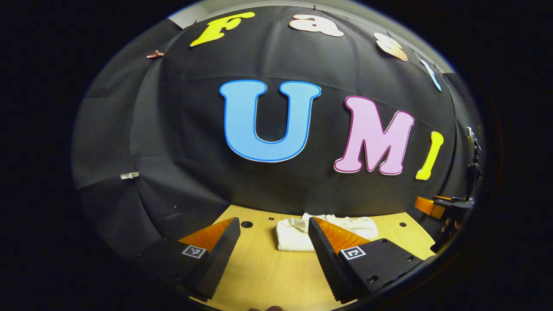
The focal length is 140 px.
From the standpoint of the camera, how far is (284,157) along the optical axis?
18.94 inches

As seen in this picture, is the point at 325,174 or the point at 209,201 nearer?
the point at 325,174

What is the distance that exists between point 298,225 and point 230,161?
1.300ft

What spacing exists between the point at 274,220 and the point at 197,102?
2.200 feet

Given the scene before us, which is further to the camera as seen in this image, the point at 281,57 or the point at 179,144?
the point at 179,144

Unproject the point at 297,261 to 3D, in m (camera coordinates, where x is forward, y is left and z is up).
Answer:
(0.339, -0.072, -0.390)

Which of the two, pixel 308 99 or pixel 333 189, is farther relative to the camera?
pixel 333 189

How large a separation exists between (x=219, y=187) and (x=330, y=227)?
1.908 ft

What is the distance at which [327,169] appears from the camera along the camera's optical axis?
1.587ft

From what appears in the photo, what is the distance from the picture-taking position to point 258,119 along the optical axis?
45.3 centimetres

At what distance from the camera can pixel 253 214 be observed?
0.62 metres

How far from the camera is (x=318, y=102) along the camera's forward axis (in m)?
0.41

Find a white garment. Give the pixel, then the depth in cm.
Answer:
[293, 233], 45.3 cm

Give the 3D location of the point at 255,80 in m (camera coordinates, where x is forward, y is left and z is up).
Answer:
(0.400, 0.070, 0.307)

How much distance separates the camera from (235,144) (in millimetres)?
483

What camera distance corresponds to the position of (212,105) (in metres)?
0.45

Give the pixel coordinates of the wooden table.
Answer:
(263, 276)

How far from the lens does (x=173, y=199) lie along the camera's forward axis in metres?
0.53

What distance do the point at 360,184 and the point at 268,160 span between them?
39.6 cm
